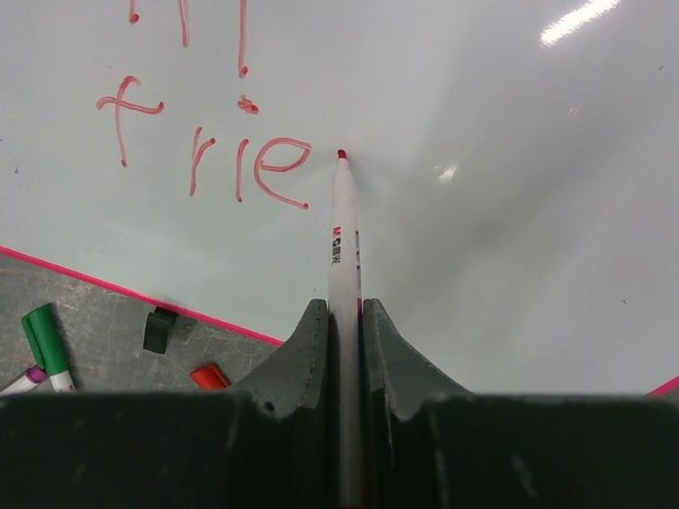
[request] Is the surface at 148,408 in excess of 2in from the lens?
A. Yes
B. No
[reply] B
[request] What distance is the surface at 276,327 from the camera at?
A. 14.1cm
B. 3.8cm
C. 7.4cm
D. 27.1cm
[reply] D
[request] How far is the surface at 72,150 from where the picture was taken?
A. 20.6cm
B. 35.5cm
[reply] A
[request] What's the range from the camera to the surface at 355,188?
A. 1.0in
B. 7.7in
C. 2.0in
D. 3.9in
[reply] B
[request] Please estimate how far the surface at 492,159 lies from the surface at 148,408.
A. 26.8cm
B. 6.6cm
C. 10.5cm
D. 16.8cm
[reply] D
